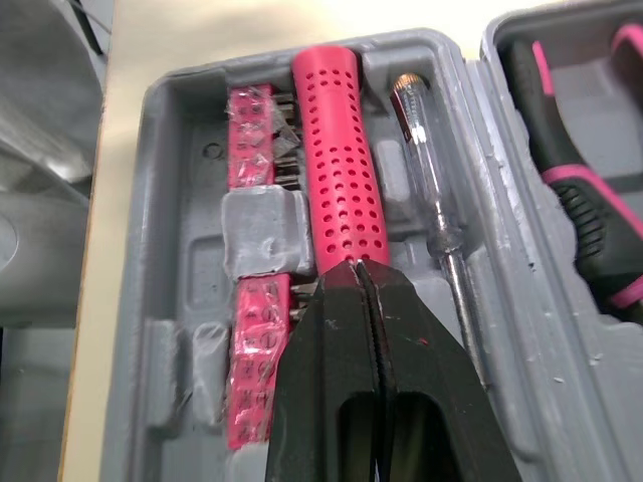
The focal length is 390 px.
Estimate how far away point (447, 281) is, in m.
0.114
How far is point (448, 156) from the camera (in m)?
0.127
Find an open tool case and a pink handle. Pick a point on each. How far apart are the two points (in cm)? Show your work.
Open tool case: at (137, 251), depth ≈ 12.9 cm
Pink handle: at (337, 170), depth ≈ 12.5 cm
Difference in the image plane ≈ 7.1 cm
Depth difference = 12.9 - 12.5 = 0.4 cm
Total distance = √(difference in the image plane² + depth difference²) = √(7.1² + 0.4²) = 7.1 cm
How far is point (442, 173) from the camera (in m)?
0.128
